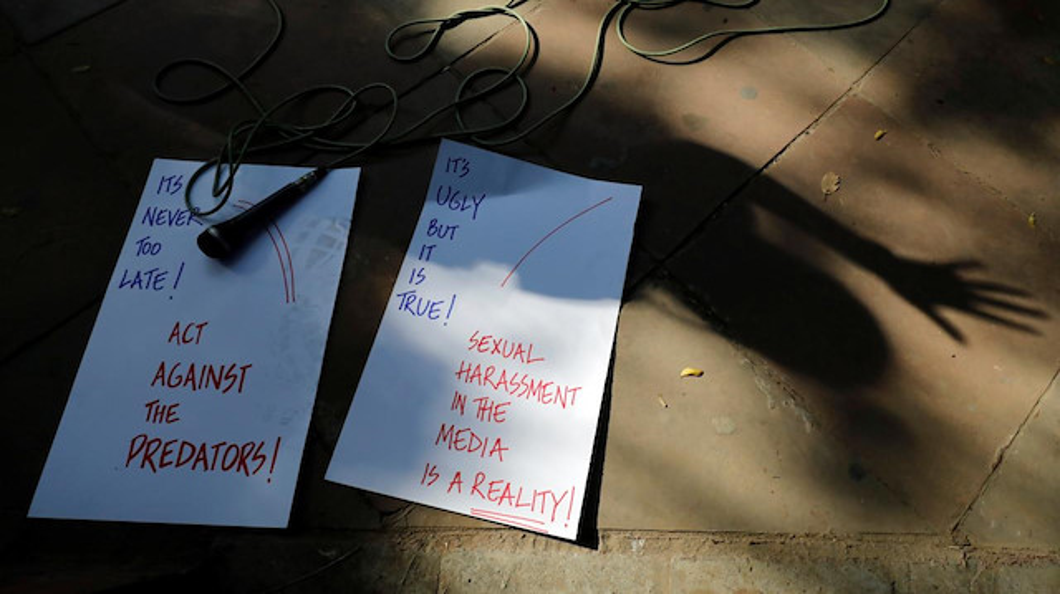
[request] The white placard at (496, 346) — depth? Round it.
[reply] Approximately 126 cm.
[request] What does the white placard at (496, 346) measure across? Round it.
[reply] The white placard at (496, 346): about 33 cm.
[request] How much distance lies between the microphone at (254, 217) and the white placard at (496, 346), point to point? Round it.
[reply] Straight line: 44 cm.
